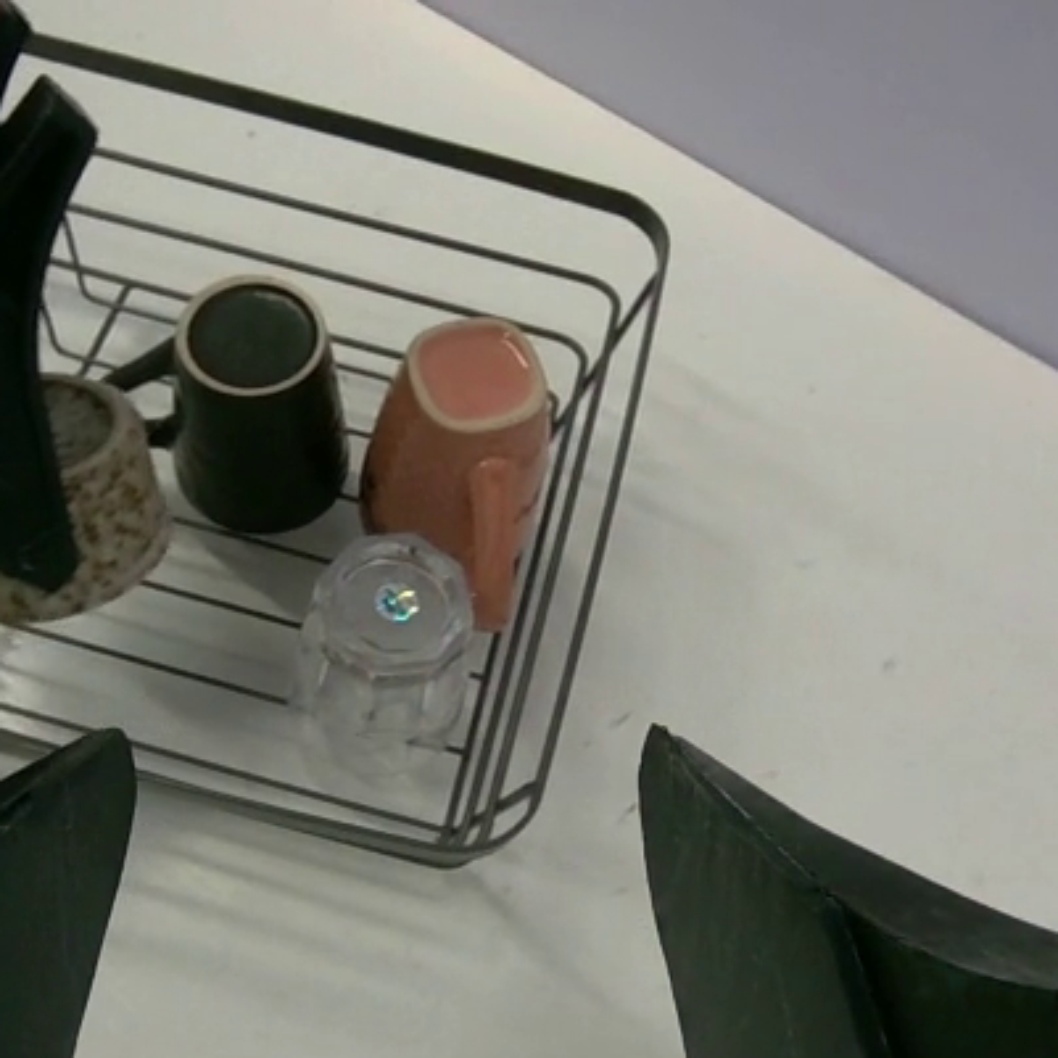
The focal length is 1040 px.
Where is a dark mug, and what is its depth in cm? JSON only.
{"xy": [254, 428], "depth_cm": 34.6}
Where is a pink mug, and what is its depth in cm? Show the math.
Location: (460, 447)
Edge pixels: (369, 444), (543, 487)
Span in the image = √((543 − 369)² + (487 − 444)²) = 179 px
True span ≈ 6.2 cm
Depth = focal length × true span / span in the image = 1040 × 6.2 / 179 = 36.0 cm
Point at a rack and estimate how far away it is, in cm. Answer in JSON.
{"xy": [407, 230], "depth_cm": 50.4}
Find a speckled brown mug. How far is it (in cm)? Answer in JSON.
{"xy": [114, 494], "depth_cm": 28.0}
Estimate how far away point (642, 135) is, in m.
0.551
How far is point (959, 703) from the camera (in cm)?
42.6
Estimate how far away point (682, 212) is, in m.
0.531
